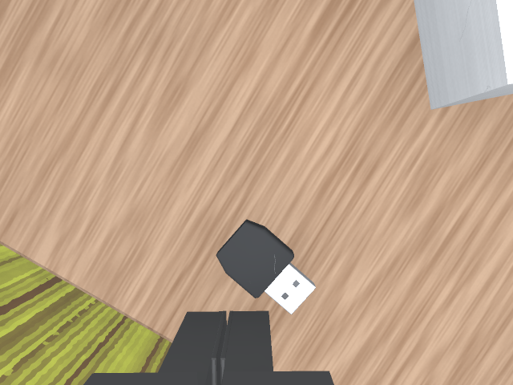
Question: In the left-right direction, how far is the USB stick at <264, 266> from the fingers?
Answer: 1 centimetre right or so.

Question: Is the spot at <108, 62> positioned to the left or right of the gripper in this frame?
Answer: Left!

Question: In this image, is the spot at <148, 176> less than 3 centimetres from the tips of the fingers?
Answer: no

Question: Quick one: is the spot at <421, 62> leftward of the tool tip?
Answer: no

